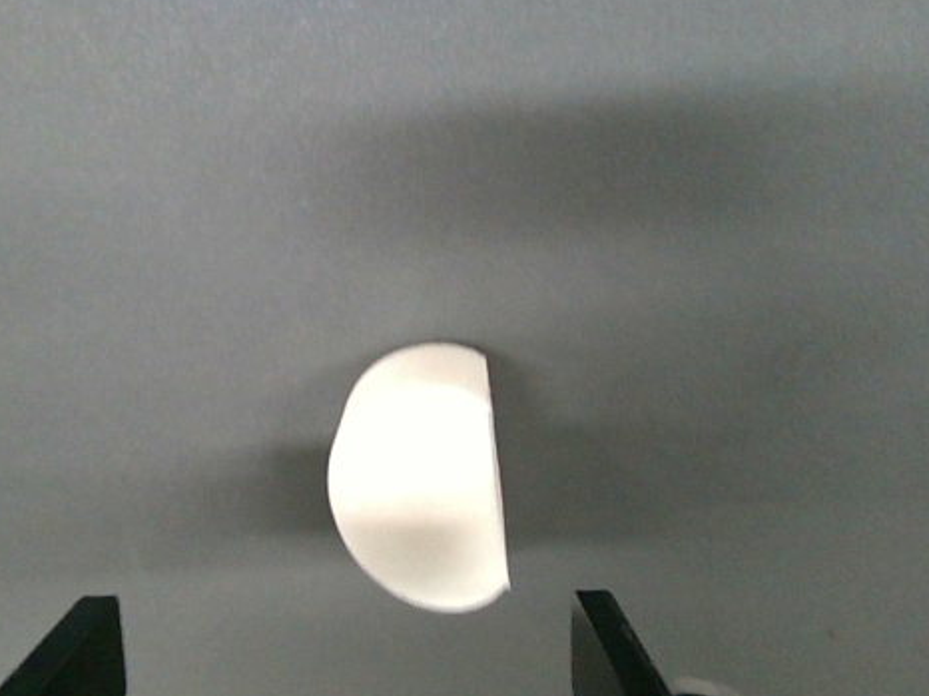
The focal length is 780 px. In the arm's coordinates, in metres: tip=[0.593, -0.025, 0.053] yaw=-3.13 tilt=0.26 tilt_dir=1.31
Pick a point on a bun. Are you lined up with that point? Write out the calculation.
Bun: at (421, 479)
Going straight down, the gripper lands at: (366, 554)
Error right in the image ≈ 0.013 m
Error up in the image ≈ 0.020 m
Image right, in the arm's axes = (cos(yaw), sin(yaw)) = (cos(-3.13), sin(-3.13)) = (-1.000, -0.012)
Image up, in the arm's axes = (-sin(yaw), cos(yaw)) = (0.012, -1.000)
Move = error right × image right + error up × image up = 0.013 × (-1.000, -0.012) + 0.020 × (0.012, -1.000) = (-0.013, -0.020) m
Target = tip + move = (0.593, -0.025) + (-0.013, -0.020) = (0.580, -0.045) m
Distance to move = √((-0.013)² + (-0.020)²) = 0.024 m
Lined up (within 0.02 m)? 0.024 ≥ 0.02, so no
